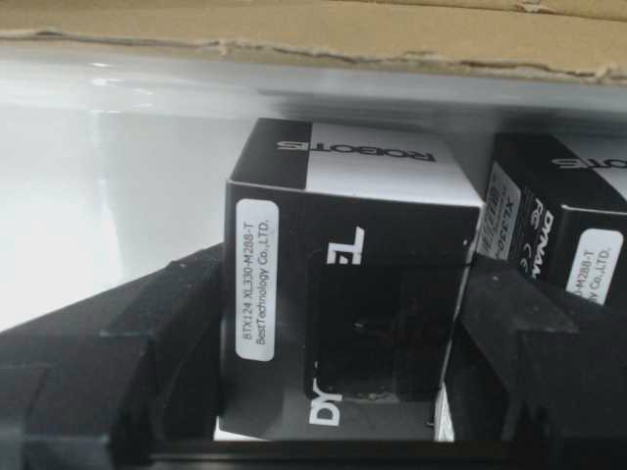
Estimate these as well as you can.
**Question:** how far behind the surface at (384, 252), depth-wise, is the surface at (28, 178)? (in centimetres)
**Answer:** 5.3 cm

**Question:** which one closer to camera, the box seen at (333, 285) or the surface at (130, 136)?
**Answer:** The box seen at (333, 285)

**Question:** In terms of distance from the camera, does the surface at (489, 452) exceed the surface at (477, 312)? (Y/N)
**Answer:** N

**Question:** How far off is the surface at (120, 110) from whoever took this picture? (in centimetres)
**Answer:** 16.8 cm

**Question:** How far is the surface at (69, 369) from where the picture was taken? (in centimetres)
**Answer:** 8.1 cm

